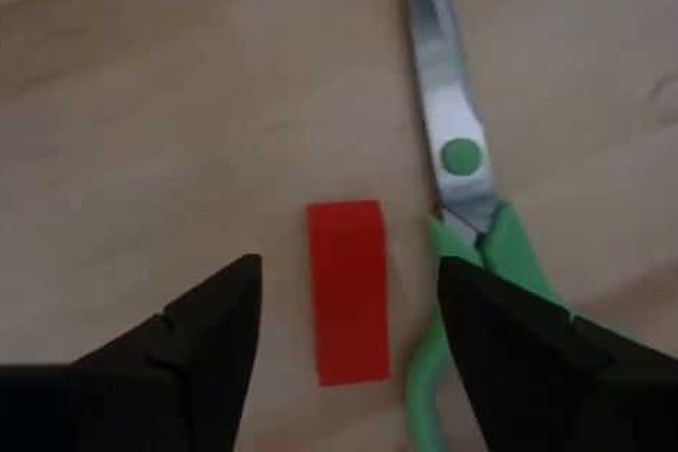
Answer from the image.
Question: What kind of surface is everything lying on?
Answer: Everything is lying on a light brown surface that looks like wood.

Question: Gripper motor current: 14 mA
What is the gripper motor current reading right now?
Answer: 14 mA

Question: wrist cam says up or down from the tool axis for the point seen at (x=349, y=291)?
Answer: down

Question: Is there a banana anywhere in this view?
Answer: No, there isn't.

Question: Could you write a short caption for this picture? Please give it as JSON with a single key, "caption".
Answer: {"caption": "A red block beside green-handled scissors, seen between two dark gripper fingers"}

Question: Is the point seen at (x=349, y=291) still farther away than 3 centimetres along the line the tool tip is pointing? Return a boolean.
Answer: false

